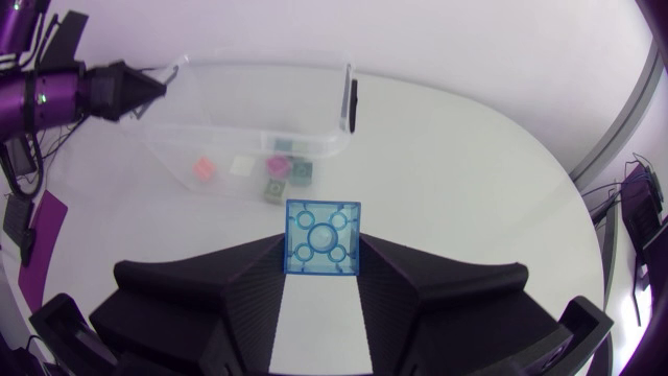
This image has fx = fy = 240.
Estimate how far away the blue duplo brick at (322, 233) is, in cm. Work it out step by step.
Physical size ≈ 3.1 cm
Opposite edges: (321, 275), (323, 201)
Size in pixels = √((323 − 321)² + (275 − 201)²) = 74 px
Distance from the camera = focal length × physical size ÷ size in pixels = 240 × 3.1 ÷ 74 = 10.1 cm
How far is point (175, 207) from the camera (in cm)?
34.4
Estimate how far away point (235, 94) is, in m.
0.363
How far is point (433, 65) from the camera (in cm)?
52.8
